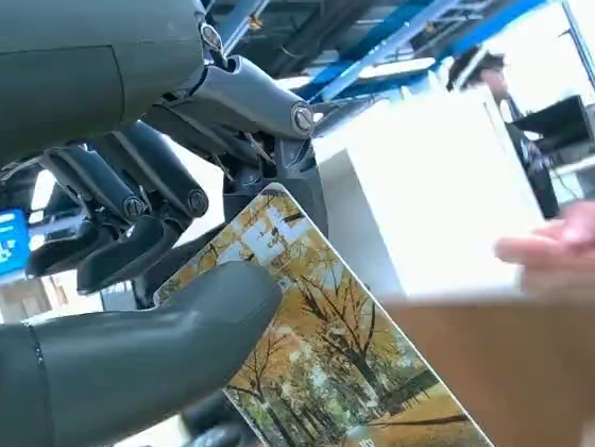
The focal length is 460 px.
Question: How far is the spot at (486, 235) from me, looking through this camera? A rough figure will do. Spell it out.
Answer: Four hundred twenty-seven millimetres.

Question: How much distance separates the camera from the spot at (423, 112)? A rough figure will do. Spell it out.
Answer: Four hundred thirty millimetres.

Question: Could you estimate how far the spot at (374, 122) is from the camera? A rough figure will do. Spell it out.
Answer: Four hundred millimetres.

